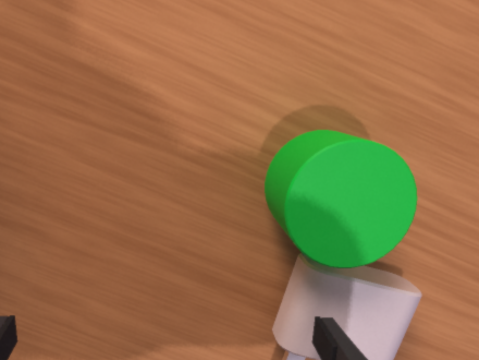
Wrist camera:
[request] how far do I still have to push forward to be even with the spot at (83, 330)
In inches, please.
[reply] 1.0 in in the pointing direction.
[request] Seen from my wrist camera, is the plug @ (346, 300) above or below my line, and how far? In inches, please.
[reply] Approximately 0.3 in up.
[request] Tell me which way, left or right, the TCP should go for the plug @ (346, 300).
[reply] I'm going with right.
